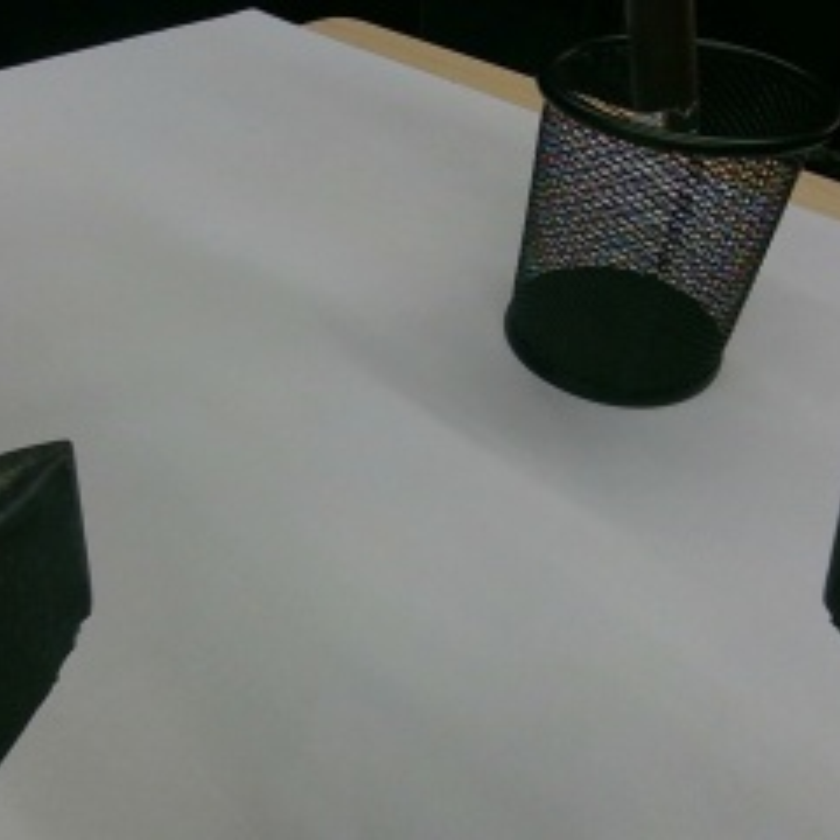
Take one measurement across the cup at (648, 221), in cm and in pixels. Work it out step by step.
Physical size ≈ 7.5 cm
Endpoints: (529, 204), (768, 238)
Apparent size = sqrt((768 - 529)^2 + (238 - 204)^2) = 241 px
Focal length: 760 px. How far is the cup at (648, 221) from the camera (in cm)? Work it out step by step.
Distance from the camera = focal length * physical size / apparent size = 760 * 7.5 / 241 = 23.7 cm
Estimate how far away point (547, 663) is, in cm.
19.5
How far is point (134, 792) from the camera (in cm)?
16.8
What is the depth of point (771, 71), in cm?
24.6
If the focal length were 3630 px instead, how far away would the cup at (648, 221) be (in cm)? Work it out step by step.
Distance from the camera = focal length * physical size / apparent size = 3630 * 7.5 / 241 = 113.0 cm
